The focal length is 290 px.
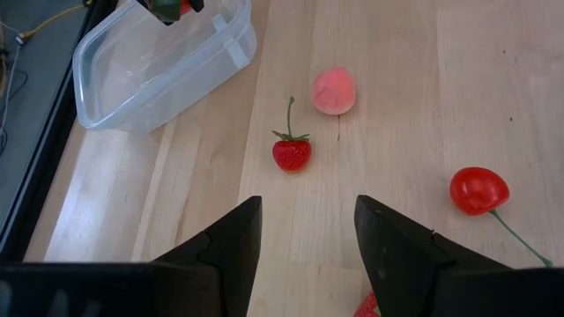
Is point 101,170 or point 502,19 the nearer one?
point 502,19

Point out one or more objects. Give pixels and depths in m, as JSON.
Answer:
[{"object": "strawberry", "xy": [292, 151], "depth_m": 0.195}, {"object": "red cherry", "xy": [478, 189], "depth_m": 0.144}, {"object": "pink fruit", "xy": [335, 92], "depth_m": 0.191}]

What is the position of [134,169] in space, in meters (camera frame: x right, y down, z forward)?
(-0.142, 0.007, 0.267)

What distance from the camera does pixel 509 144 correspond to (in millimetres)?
162

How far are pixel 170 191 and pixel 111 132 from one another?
0.117 m

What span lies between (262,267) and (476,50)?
7.97 inches

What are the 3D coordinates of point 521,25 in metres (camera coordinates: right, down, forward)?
(0.152, -0.087, 0.181)

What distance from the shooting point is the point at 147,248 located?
231mm

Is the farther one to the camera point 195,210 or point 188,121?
point 188,121

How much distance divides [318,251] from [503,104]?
5.66 inches

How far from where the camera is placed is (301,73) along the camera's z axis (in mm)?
233

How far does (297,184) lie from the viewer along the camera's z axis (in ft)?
0.662

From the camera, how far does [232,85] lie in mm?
257

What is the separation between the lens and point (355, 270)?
0.170m

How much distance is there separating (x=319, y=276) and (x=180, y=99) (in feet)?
0.595

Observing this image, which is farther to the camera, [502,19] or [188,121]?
[188,121]

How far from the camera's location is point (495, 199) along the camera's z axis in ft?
0.460

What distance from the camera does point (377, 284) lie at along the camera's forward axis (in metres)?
0.087
